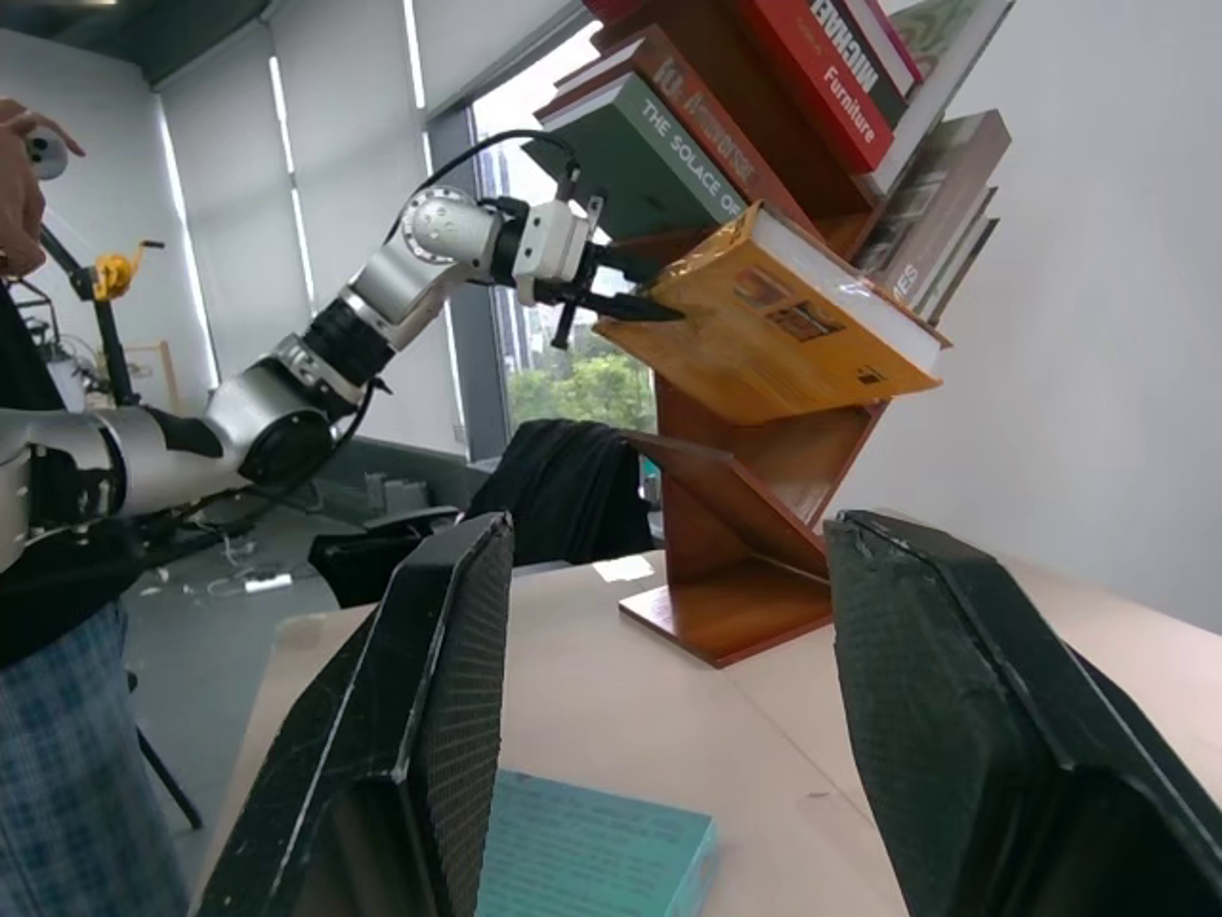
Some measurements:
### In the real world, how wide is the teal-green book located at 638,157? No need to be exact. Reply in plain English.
Roughly 12 centimeters.

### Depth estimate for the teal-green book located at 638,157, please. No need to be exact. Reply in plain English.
54 centimeters or so.

